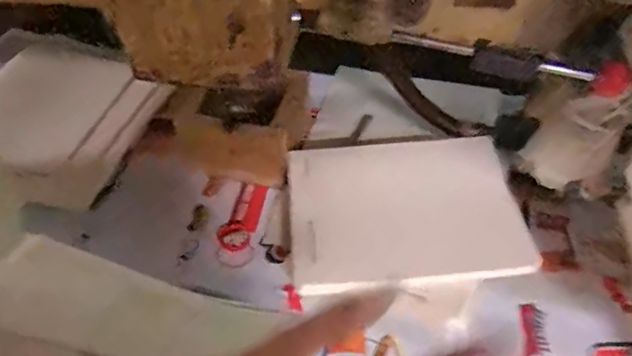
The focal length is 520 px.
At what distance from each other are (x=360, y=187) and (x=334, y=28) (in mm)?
188

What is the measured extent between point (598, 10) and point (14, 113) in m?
0.647

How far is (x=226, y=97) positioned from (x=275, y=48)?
7.5 cm

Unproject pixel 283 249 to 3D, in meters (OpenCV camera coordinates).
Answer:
(-0.033, 0.073, 0.531)

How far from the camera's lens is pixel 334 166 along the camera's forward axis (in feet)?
1.823

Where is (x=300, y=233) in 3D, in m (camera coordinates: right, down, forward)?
(-0.016, 0.057, 0.539)

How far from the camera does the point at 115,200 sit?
551 millimetres

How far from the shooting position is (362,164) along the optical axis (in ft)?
1.831

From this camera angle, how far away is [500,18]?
0.427m

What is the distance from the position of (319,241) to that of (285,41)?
212 mm

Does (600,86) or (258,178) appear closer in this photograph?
(600,86)

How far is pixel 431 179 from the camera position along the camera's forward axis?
21.63 inches

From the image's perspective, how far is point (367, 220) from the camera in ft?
1.807

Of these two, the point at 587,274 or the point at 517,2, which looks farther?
the point at 587,274

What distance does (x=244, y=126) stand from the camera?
574 millimetres

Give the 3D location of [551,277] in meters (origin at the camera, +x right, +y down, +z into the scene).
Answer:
(0.230, 0.098, 0.506)

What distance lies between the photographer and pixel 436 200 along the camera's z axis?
21.53 inches

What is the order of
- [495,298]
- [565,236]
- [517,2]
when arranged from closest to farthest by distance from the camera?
[517,2]
[495,298]
[565,236]

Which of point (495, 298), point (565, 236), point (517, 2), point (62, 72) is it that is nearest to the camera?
point (517, 2)

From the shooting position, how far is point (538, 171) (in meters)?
0.528

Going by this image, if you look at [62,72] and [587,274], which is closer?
[587,274]

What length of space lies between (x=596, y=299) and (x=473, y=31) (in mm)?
281

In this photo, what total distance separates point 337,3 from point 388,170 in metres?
0.205
